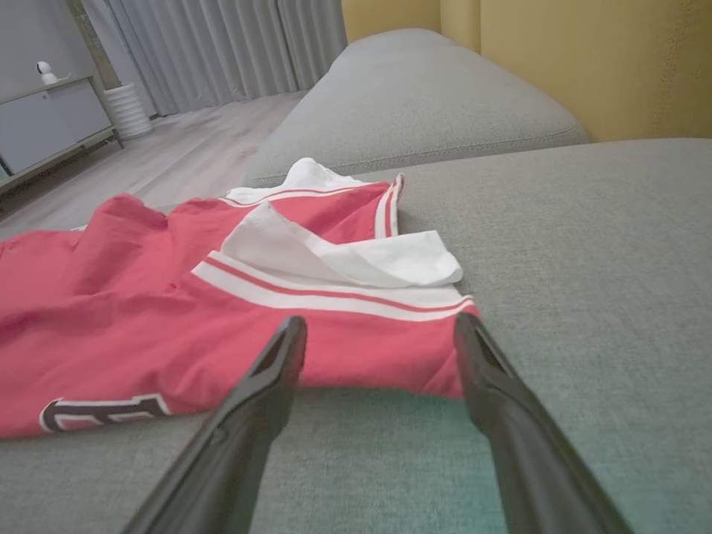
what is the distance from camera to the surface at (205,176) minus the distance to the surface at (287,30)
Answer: -145.8 centimeters
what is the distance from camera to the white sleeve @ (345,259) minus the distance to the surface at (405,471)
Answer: 6.8 centimeters
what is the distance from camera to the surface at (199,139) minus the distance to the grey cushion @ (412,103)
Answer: 189.9 centimeters
